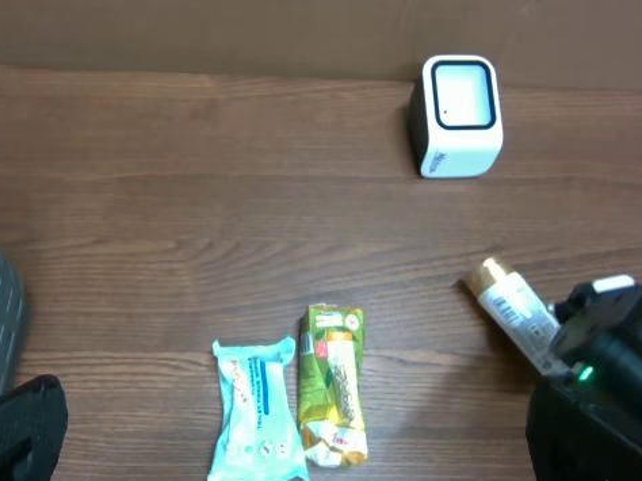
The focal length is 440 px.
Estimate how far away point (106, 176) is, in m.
0.506
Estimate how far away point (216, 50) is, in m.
0.573
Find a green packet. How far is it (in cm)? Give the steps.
Pixel: (333, 324)
Endpoints: (299, 386), (357, 385)
Size in the image = sqrt((357 - 299)**2 + (386 - 385)**2) = 58 px
Physical size ~ 5.3 cm
Distance from the camera = focal length * physical size / size in the image = 440 * 5.3 / 58 = 40.2 cm
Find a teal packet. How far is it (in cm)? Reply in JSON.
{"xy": [258, 459], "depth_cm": 36.6}
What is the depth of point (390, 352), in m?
0.439
